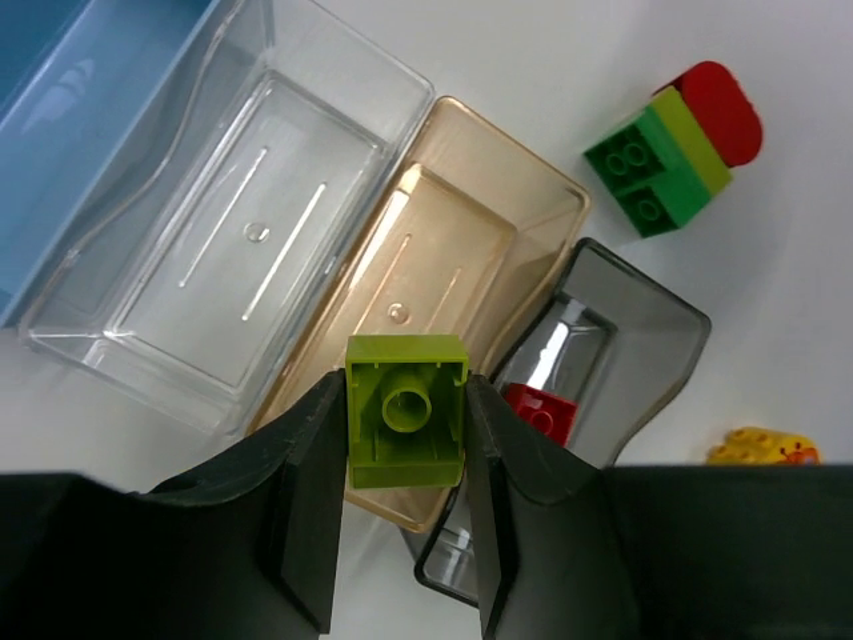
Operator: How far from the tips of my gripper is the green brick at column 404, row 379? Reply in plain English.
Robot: Estimated at 0.8 centimetres.
